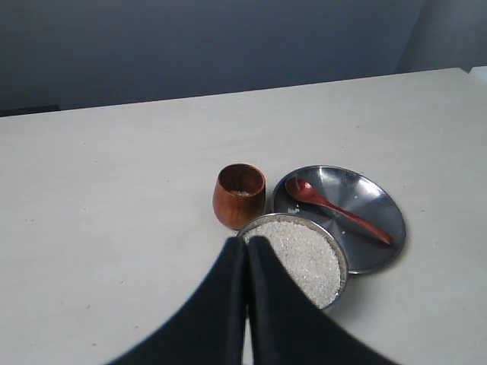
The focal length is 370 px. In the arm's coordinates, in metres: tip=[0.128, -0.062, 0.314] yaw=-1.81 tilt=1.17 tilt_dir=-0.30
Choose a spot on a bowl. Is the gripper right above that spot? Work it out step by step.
Bowl: at (340, 261)
Going straight down, the gripper lands: below the picture
Error right in the picture ~ 0.155 m
Error up in the picture ~ 0.184 m
Picture right, in the arm's axes = (cos(yaw), sin(yaw)) = (cos(-1.81), sin(-1.81)) = (-0.237, -0.972)
Picture up, in the arm's axes = (-sin(yaw), cos(yaw)) = (0.972, -0.237)
Move = error right * picture right + error up * picture up = 0.155 * (-0.237, -0.972) + 0.184 * (0.972, -0.237) = (0.142, -0.194) m
Goal = tip + move = (0.128, -0.062) + (0.142, -0.194) = (0.270, -0.256) m
Length of the move = sqrt(0.142**2 + (-0.194)**2) = 0.240 m
Lined up (within 0.02 m)? 0.240 >= 0.02, so no
